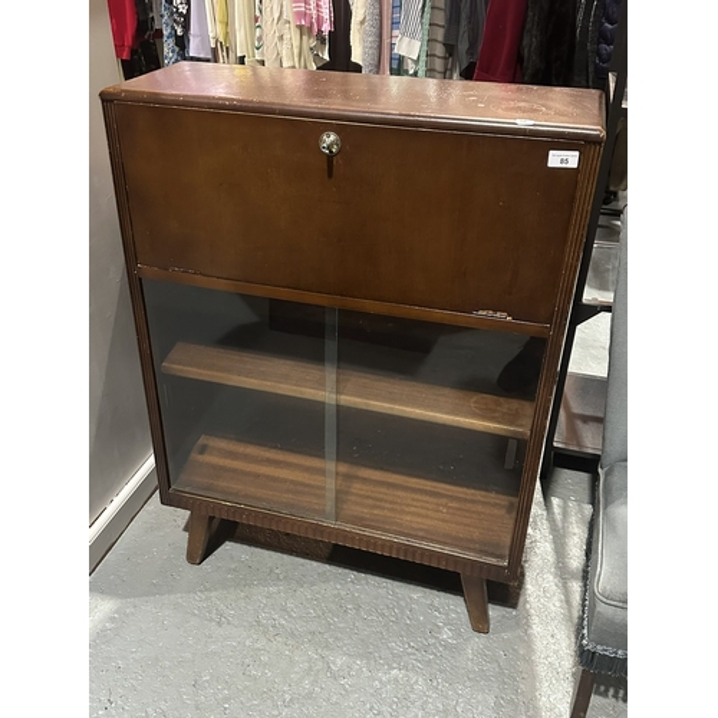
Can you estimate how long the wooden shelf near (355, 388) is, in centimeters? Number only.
76.1
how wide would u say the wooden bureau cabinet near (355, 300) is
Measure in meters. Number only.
0.894
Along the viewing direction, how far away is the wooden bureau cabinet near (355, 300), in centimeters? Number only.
192.7
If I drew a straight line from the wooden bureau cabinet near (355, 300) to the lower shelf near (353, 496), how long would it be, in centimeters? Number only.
53.4
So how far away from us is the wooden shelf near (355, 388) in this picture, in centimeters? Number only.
215.3
